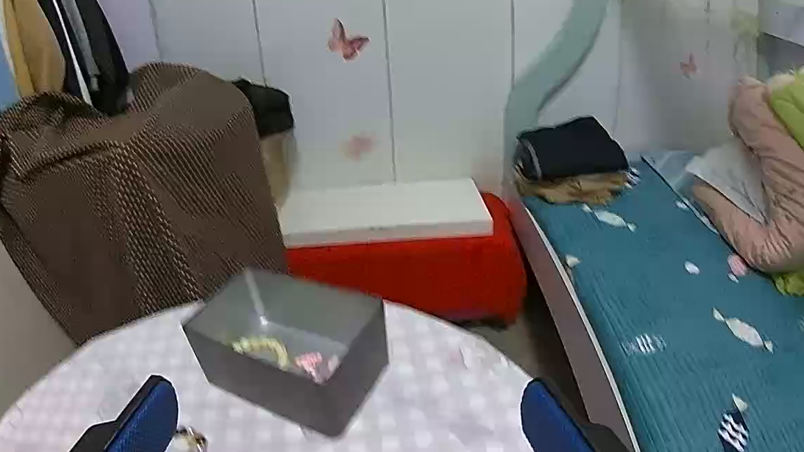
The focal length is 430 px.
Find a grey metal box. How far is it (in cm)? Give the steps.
Pixel: (296, 317)
Endpoints: (259, 405), (311, 282)
Apparent size = √((311 - 259)² + (405 - 282)²) = 134 px
Physical size ≈ 11.2 cm
Depth = focal length · physical size / apparent size = 430 · 11.2 / 134 = 35.9 cm
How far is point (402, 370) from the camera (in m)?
0.355
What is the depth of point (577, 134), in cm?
110.1
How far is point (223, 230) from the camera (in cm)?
90.5
